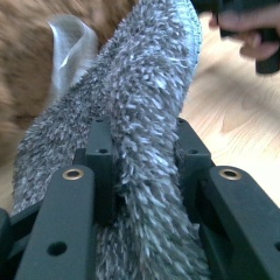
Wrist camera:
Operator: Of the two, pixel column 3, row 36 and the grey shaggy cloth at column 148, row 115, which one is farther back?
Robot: pixel column 3, row 36
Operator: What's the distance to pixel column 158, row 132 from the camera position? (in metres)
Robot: 0.086 metres
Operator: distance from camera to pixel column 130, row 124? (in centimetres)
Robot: 8.7 centimetres
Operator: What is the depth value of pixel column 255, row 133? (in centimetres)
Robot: 27.2 centimetres
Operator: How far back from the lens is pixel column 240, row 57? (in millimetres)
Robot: 376 millimetres
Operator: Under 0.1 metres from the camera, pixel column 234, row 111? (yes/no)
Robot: no
